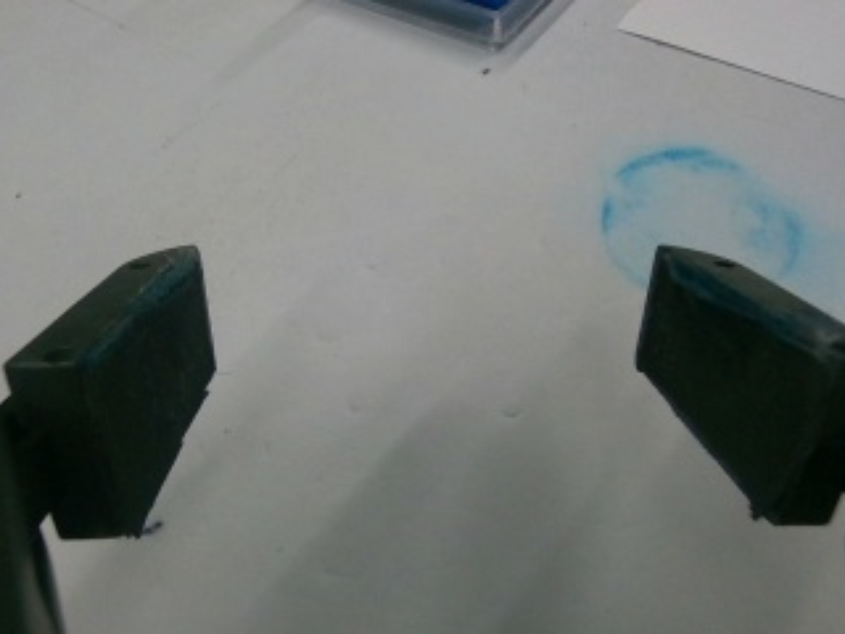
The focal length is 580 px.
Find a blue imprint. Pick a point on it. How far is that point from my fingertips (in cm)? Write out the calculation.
Where the fingertips would meet: at (421, 292), depth ≈ 10.8 cm
Blue imprint: at (690, 202), depth ≈ 14.7 cm
Ahead = object depth - fingertip depth = 14.7 - 10.8 = 3.9 cm
Right of the fingertips ≈ 7.1 cm
Down from the fingertips ≈ -2.5 cm
Total distance = √(ahead² + right² + down²) = √(3.9² + 7.1² + (-2.5)²) = 8.5 cm
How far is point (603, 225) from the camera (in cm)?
14.9
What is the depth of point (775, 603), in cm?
10.2
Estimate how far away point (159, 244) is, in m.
0.175
